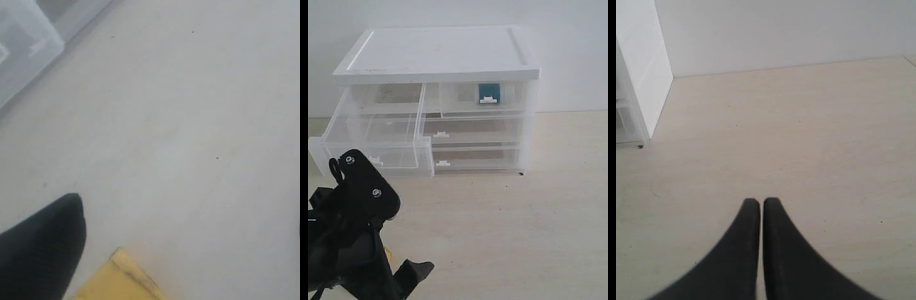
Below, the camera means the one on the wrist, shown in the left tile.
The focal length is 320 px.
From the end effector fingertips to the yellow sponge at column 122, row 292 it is 10.9 centimetres.
